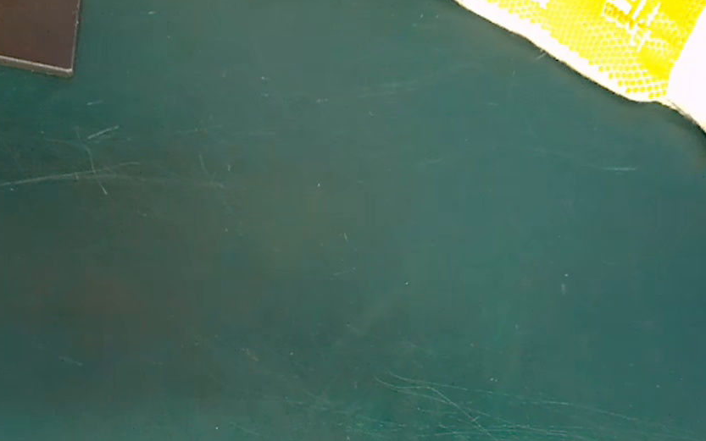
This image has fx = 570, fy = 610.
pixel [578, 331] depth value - 32 cm.
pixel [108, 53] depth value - 27 cm.
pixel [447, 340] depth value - 28 cm.
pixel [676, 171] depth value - 38 cm.
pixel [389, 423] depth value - 26 cm.
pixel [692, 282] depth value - 36 cm.
